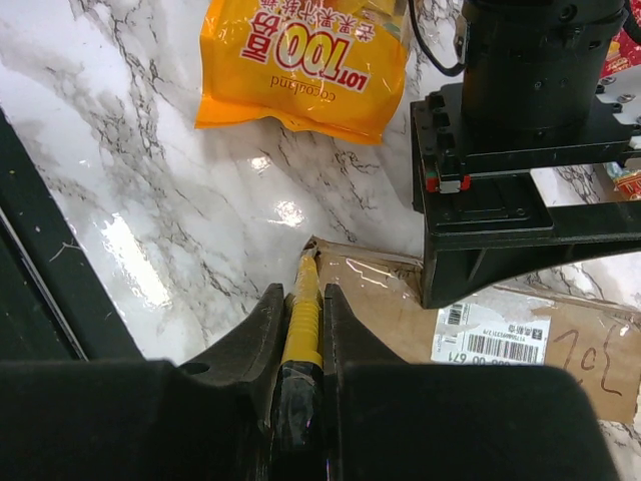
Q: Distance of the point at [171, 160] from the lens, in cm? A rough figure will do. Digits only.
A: 28
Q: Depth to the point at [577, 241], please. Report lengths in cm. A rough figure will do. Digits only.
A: 16
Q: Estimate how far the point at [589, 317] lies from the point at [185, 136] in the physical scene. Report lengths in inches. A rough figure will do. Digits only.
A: 12
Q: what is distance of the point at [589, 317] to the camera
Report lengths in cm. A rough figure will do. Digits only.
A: 25
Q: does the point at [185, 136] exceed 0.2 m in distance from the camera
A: Yes
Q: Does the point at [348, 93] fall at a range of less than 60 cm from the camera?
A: Yes
